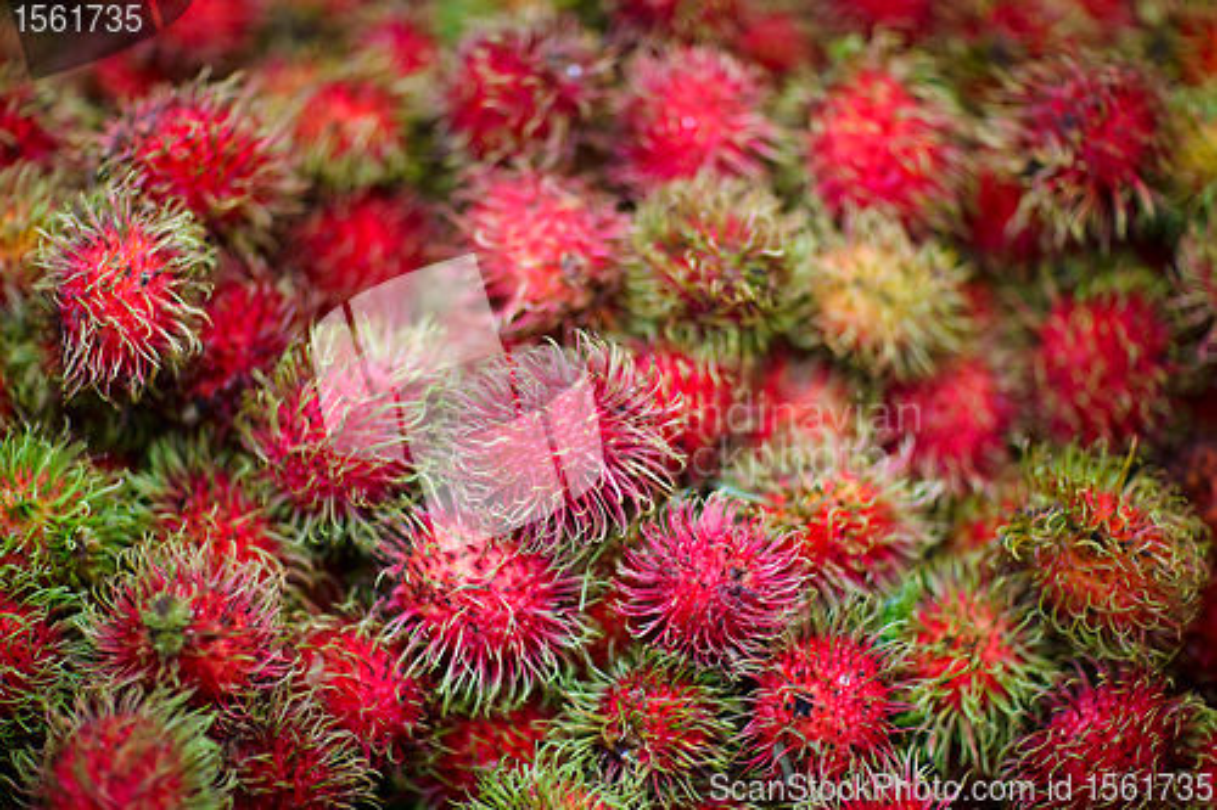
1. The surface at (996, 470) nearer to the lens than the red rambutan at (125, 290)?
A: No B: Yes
A: No
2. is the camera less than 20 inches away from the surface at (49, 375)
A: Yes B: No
A: Yes
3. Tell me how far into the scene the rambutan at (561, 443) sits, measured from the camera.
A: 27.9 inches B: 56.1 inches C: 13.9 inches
C: 13.9 inches
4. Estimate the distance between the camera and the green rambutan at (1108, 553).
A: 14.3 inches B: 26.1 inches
A: 14.3 inches
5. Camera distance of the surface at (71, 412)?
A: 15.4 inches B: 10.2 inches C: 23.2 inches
A: 15.4 inches
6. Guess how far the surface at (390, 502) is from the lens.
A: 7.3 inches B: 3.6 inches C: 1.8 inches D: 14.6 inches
D: 14.6 inches
